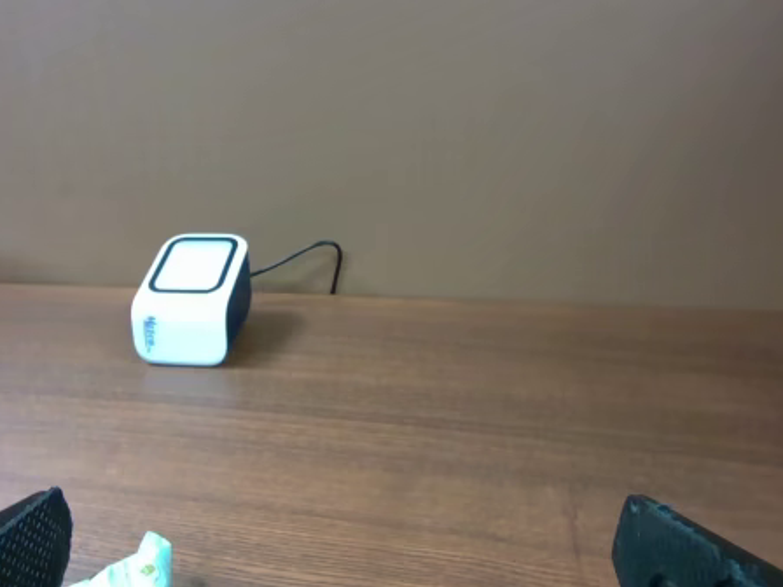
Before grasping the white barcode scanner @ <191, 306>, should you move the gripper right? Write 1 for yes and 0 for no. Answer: 0
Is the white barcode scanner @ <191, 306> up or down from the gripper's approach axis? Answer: down
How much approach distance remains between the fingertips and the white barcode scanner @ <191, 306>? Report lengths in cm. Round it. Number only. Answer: 38
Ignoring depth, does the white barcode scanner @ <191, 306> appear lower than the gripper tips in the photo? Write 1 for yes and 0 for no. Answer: 0
